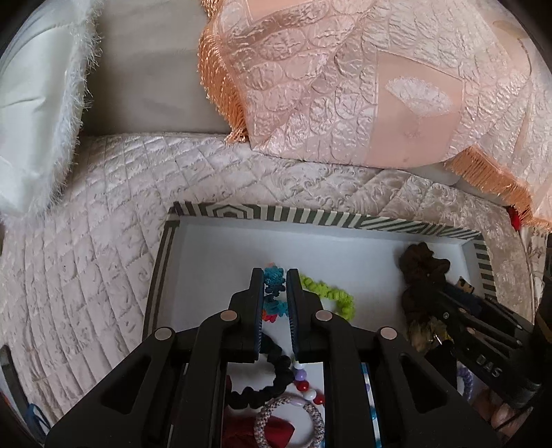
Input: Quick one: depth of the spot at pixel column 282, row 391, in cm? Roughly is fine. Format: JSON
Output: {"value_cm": 11}
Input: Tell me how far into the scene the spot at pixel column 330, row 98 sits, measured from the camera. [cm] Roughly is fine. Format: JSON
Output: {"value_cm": 18}
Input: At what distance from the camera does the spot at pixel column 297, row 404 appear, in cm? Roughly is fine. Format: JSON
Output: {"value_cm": 11}
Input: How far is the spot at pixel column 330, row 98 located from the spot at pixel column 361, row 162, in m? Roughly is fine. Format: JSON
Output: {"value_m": 0.08}
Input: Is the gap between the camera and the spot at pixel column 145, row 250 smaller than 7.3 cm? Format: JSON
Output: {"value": false}
